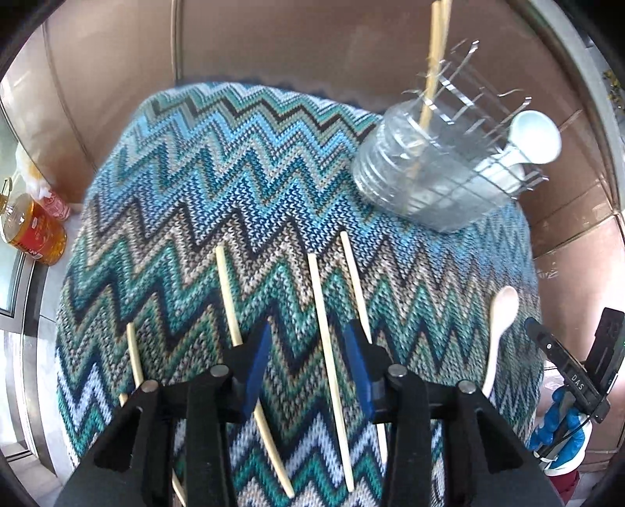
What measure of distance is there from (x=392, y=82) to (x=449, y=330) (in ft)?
0.980

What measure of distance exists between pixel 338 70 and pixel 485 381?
15.74 inches

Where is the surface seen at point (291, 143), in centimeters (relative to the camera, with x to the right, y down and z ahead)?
(-1.7, -11.6, 21.4)

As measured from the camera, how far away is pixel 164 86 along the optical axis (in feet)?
0.722

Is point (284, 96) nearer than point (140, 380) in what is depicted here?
No

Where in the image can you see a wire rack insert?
(426,172)

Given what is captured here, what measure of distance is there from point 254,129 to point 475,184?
0.683 ft

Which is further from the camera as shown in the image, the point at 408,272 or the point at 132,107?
the point at 132,107

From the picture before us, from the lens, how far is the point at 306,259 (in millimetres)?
180

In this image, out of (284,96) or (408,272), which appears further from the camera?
(284,96)

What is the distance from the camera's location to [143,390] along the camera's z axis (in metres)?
0.060

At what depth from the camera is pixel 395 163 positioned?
16.2cm

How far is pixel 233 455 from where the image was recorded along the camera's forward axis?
11.9 centimetres

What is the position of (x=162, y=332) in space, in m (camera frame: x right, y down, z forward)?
(-0.100, 0.048, 0.135)

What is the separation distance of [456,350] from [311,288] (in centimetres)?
15.8

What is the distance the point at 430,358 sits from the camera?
0.180 meters

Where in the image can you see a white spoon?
[535,137]

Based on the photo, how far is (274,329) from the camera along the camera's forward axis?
15.7 cm

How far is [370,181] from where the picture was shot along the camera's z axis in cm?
19.4
